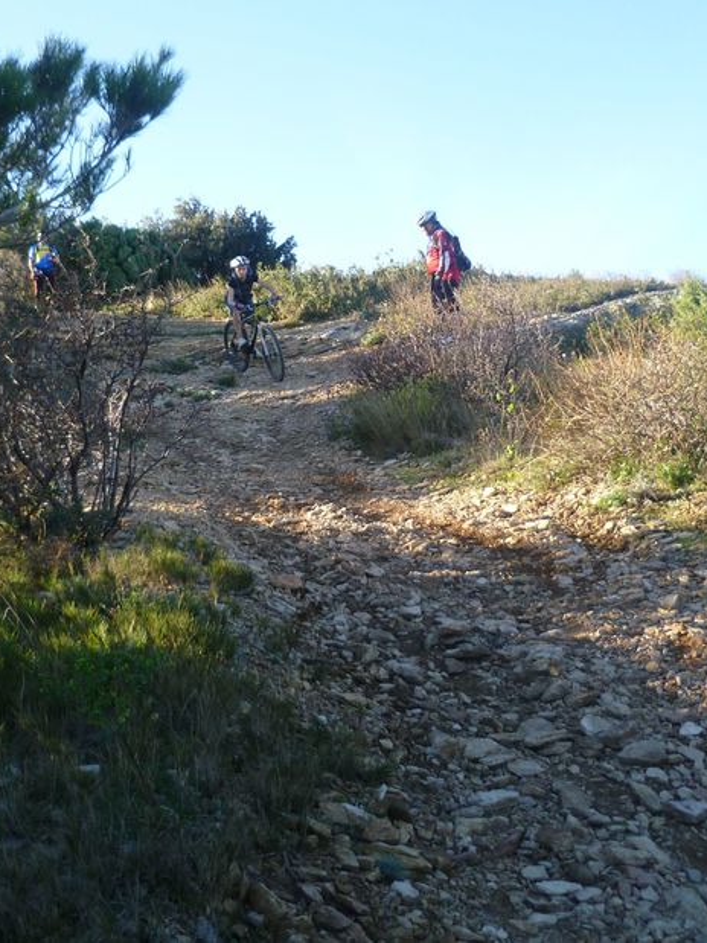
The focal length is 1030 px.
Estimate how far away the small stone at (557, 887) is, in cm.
320.7
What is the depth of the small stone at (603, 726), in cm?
418.4
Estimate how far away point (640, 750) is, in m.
3.99
